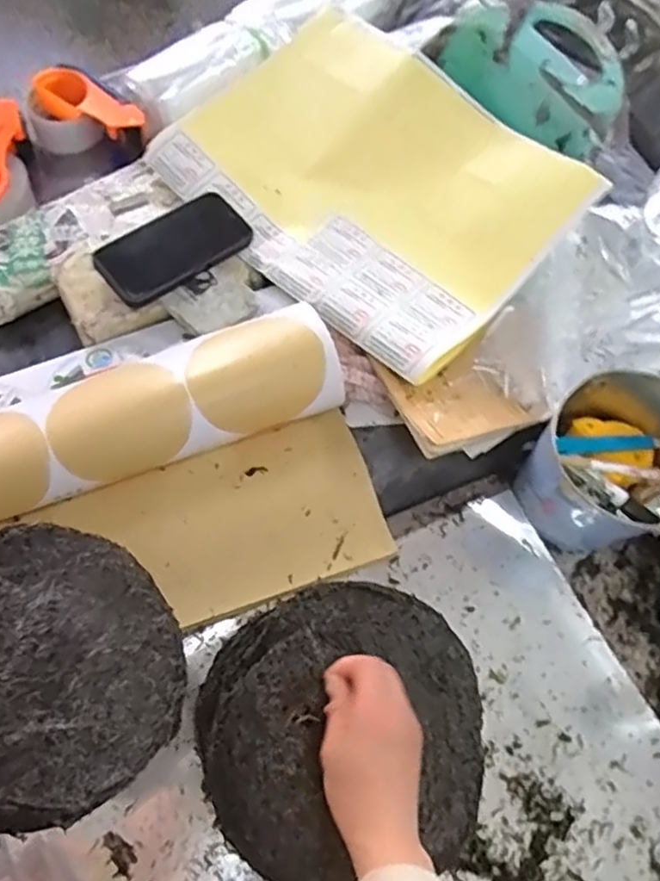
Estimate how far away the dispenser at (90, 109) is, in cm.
80.6
